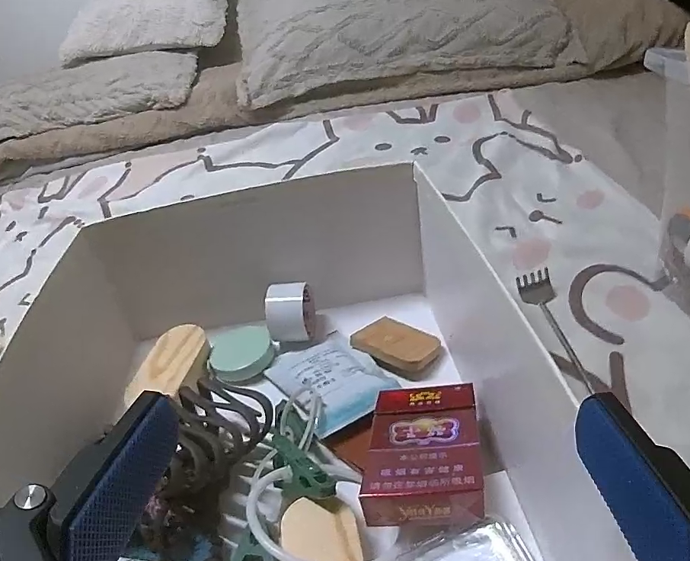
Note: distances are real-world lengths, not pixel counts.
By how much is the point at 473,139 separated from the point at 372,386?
1.462ft

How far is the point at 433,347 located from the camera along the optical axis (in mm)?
316

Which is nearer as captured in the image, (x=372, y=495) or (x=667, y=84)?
(x=372, y=495)

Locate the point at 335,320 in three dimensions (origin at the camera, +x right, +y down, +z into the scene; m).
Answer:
(-0.008, 0.031, 0.367)

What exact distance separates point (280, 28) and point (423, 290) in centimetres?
67.6

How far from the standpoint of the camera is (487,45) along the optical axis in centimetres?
77.3

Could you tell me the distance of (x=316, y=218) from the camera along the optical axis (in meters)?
0.338

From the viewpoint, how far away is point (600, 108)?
0.648m

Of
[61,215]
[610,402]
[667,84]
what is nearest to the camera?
[610,402]

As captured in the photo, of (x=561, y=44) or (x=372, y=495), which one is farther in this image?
(x=561, y=44)

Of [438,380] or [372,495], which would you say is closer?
[372,495]

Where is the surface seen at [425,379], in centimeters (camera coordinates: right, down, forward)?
(5.3, 6.6, 30.6)

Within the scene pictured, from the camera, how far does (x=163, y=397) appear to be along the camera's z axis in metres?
0.105

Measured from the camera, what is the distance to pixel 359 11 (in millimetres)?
785

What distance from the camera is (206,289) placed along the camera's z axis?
35.8cm

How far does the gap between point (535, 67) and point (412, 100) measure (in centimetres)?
26.4

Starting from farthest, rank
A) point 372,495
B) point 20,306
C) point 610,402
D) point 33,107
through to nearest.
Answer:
point 33,107 → point 20,306 → point 372,495 → point 610,402

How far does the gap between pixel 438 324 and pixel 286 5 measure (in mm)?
792

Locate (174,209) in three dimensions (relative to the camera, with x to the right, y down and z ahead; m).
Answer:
(-0.124, -0.050, 0.321)

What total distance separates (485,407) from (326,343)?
131 millimetres

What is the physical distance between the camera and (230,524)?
233mm

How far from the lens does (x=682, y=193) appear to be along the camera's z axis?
306 mm

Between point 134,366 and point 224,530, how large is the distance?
177 millimetres
